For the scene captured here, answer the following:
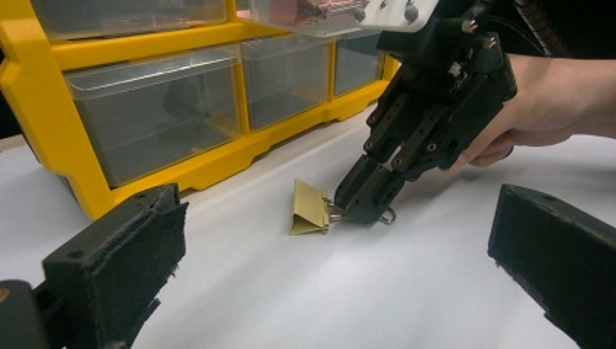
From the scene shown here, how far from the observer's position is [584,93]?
0.695 ft

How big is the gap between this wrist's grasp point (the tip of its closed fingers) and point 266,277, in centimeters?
10.3

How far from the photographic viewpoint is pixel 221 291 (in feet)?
0.605

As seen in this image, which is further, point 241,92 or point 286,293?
point 241,92

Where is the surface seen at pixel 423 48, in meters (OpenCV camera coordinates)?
(0.068, -0.074, 0.184)

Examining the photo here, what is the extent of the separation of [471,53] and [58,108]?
23.4 centimetres

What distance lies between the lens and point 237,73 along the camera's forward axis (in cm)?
25.7

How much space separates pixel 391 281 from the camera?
0.191 metres

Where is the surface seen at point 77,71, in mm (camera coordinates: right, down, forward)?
(-129, -57, 175)

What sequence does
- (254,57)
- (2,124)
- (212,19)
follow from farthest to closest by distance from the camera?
(2,124)
(254,57)
(212,19)

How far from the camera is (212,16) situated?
227 mm

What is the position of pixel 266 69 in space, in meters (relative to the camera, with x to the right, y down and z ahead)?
(-0.037, -0.093, 0.279)

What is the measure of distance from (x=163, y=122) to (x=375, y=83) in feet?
0.959

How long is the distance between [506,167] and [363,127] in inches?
5.89

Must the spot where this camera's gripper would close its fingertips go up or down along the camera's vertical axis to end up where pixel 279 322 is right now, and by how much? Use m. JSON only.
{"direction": "down", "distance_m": 0.072}

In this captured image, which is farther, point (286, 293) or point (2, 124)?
point (2, 124)

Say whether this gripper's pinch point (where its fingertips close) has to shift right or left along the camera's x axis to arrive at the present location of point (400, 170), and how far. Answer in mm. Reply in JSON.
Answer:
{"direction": "right", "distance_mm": 49}

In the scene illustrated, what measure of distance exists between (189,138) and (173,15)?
88mm

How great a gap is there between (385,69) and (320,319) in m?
0.359

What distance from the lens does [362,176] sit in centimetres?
22.8

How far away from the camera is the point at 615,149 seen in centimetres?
33.1

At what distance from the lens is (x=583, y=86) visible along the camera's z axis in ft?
0.692

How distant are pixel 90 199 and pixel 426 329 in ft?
0.702

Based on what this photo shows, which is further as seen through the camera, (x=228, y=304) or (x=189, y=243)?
(x=189, y=243)

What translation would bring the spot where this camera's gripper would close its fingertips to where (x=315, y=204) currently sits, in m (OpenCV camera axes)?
(-0.004, 0.014, 0.118)

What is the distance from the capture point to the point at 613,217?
0.242 meters

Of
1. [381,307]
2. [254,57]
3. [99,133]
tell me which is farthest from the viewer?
[254,57]
